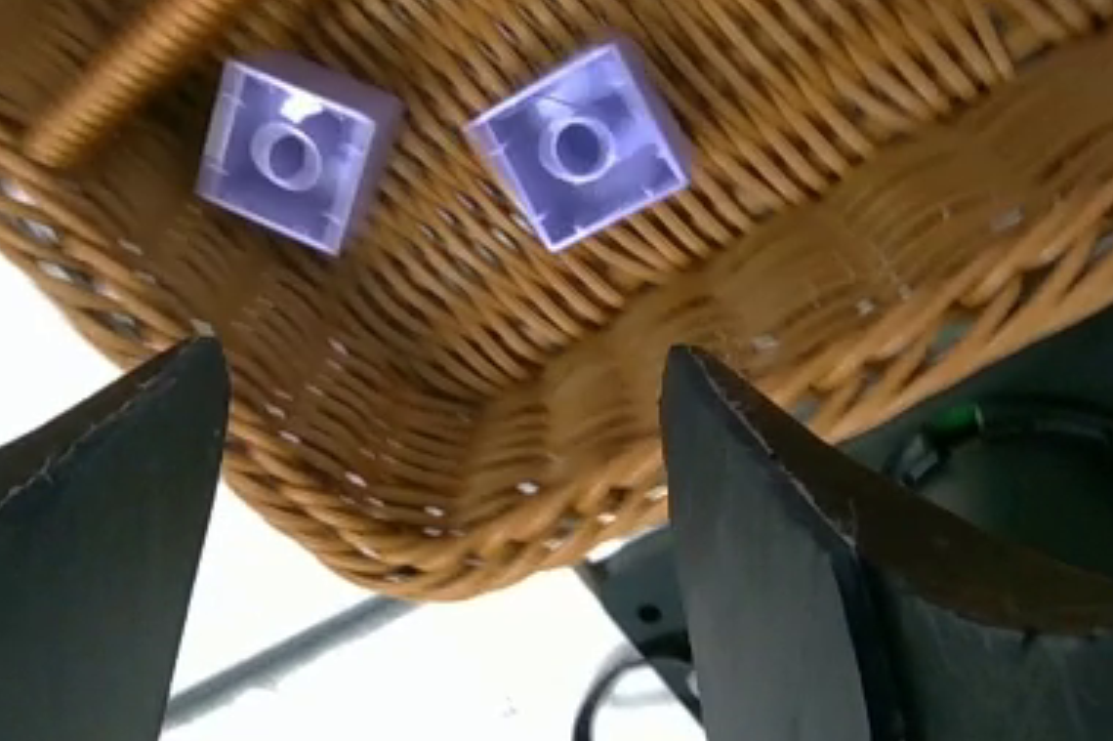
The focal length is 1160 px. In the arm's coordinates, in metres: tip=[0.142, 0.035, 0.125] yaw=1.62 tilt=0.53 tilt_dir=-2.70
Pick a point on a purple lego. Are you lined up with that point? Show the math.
Purple lego: pixel (584, 147)
Spot straight below the gripper: (550, 167)
Gap right in the image ≈ 0.006 m
Gap up in the image ≈ 0.004 m
Image right, in the arm's axes = (cos(yaw), sin(yaw)) = (cos(1.62), sin(1.62)) = (-0.049, 0.999)
Image up, in the arm's axes = (-sin(yaw), cos(yaw)) = (-0.999, -0.049)
Move = gap right × image right + gap up × image up = 0.006 × (-0.049, 0.999) + 0.004 × (-0.999, -0.049) = (-0.004, 0.006) m
Goal = tip + move = (0.142, 0.035) + (-0.004, 0.006) = (0.138, 0.041) m
Distance to move = √((-0.004)² + 0.006²) = 0.007 m
Lined up (within 0.02 m)? 0.007 < 0.02, so yes
